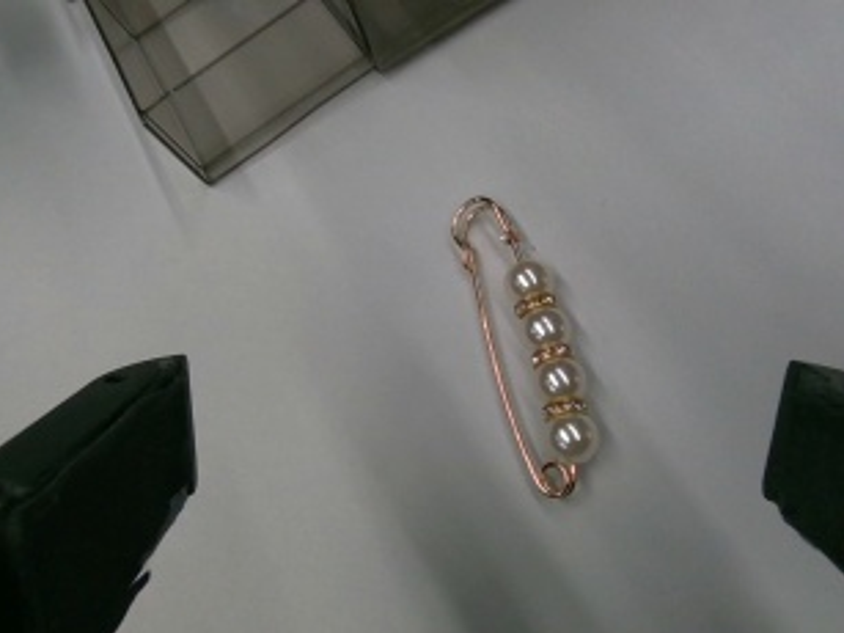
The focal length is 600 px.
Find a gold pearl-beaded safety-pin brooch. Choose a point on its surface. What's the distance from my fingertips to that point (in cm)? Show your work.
Where the fingertips would meet: at (464, 365), depth ≈ 11.2 cm
Gold pearl-beaded safety-pin brooch: at (573, 438), depth ≈ 12.9 cm
Ahead = object depth − fingertip depth = 12.9 − 11.2 = 1.7 cm
Right of the fingertips ≈ 2.5 cm
Down from the fingertips ≈ 1.7 cm
Distance = √(ahead² + right² + down²) = √(1.7² + 2.5² + 1.7²) = 3.5 cm
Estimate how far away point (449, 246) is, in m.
0.159
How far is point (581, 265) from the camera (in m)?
0.148
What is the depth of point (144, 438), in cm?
7.3
